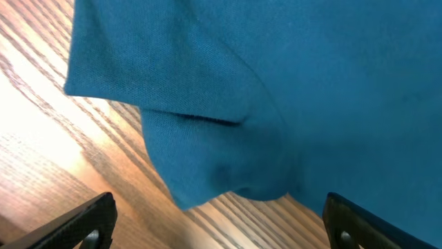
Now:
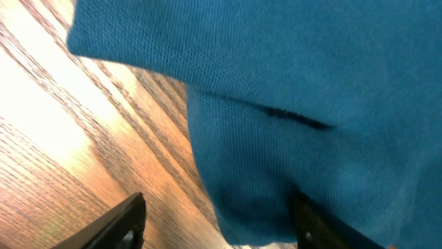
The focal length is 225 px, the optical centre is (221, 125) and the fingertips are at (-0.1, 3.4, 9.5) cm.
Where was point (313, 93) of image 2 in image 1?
[209, 103]
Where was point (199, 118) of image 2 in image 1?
[144, 124]
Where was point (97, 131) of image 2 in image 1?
[85, 141]
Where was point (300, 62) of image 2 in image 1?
[197, 87]
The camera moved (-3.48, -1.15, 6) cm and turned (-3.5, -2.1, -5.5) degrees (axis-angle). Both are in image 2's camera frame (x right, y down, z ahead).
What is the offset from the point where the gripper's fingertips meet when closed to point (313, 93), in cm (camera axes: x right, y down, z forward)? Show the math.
Same point in image 1: (209, 103)
Lens distortion: small
Without the rotation = (209, 103) rotated by (3.5, 2.1, 5.5) degrees = (220, 88)
Shift in x = 220 - 313 = -93 px
Pixels from centre = 220 - 221 = -1 px
Depth = (focal length * move right - pixels from centre * move ahead) / shift = (225 * (-3.48) - (-1) * 6) / (-93) = (-783 - (-6)) / (-93) = -777 / (-93) = 8.4 cm
Right of the camera = (x - centre x) * depth / focal length = (313 - 221) * 8.4 / 225 = 3.4 cm
Down from the camera = (y - centre y) * depth / focal length = (93 - 125) * 8.4 / 225 = -1.2 cm
Offset = (right, down, depth) - fingertips = (3.4, -1.2, 8.4) - (-0.1, 3.4, 9.5) = (3.5, -4.6, -1.1) cm
Between the fingers? no
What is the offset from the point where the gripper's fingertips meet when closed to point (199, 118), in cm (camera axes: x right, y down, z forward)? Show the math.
Same point in image 1: (144, 124)
Lens distortion: small
Without the rotation = (144, 124) rotated by (3.5, 2.1, 5.5) degrees = (154, 103)
Shift in x = 154 - 199 = -45 px
Pixels from centre = 154 - 221 = -67 px
Depth = (focal length * move right - pixels from centre * move ahead) / shift = (225 * (-3.48) - (-67) * 6) / (-45) = (-783 - (-402)) / (-45) = -381 / (-45) = 8.5 cm
Right of the camera = (x - centre x) * depth / focal length = (199 - 221) * 8.5 / 225 = -0.8 cm
Down from the camera = (y - centre y) * depth / focal length = (118 - 125) * 8.5 / 225 = -0.3 cm
Offset = (right, down, depth) - fingertips = (-0.8, -0.3, 8.5) - (-0.1, 3.4, 9.5) = (-0.7, -3.7, -1.0) cm
Between the fingers? no
